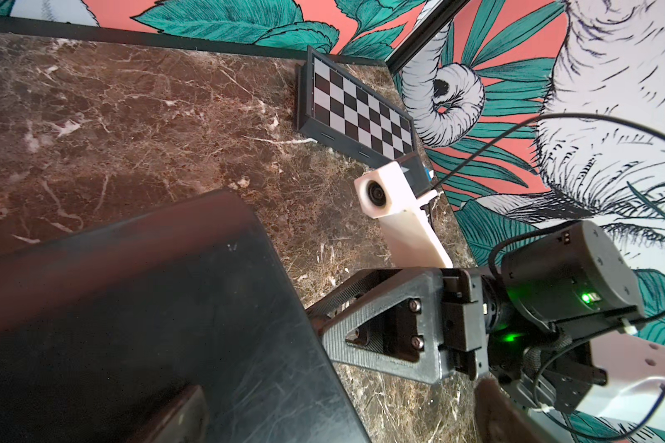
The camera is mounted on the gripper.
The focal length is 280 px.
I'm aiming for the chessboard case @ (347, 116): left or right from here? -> right
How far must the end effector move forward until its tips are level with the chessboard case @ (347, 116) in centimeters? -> 41.5
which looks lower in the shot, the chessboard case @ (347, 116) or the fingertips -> the fingertips
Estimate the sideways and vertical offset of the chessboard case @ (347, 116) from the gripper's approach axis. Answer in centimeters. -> right: 1.4; up: 5.4
